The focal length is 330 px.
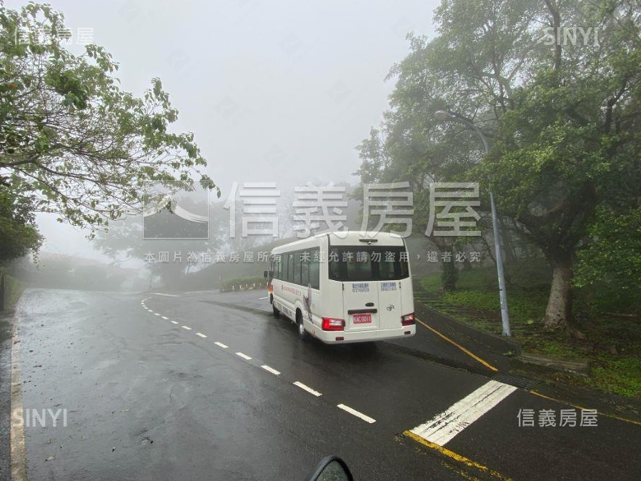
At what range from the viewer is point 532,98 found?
9.21 meters

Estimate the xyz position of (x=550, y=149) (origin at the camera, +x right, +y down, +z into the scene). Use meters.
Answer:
(5.30, -2.13, 7.82)

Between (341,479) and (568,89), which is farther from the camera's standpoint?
(568,89)

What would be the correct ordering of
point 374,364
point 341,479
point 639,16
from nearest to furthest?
point 341,479
point 374,364
point 639,16

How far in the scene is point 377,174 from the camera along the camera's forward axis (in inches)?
952

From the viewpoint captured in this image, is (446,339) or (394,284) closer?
(394,284)

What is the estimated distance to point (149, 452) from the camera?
4.25 m

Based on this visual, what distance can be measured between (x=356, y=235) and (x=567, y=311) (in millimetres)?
7832

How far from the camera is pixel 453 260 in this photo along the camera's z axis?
2036 cm

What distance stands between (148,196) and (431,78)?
12550mm

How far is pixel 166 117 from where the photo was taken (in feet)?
20.1

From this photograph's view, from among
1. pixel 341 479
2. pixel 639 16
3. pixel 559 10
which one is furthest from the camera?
pixel 559 10

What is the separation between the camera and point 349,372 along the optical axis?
7366mm

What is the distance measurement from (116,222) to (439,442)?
6009cm

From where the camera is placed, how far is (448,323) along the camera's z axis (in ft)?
40.9

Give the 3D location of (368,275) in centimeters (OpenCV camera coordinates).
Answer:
(118, 86, 837)

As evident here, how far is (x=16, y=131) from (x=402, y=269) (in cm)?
793

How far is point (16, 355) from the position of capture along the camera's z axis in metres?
8.21

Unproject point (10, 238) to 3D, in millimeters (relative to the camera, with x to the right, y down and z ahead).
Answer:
(-14460, -107, 14733)

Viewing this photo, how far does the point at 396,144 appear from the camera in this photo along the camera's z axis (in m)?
19.1

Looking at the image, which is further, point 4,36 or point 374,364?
point 374,364

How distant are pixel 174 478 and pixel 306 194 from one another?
2395 cm

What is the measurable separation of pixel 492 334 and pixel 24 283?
183ft
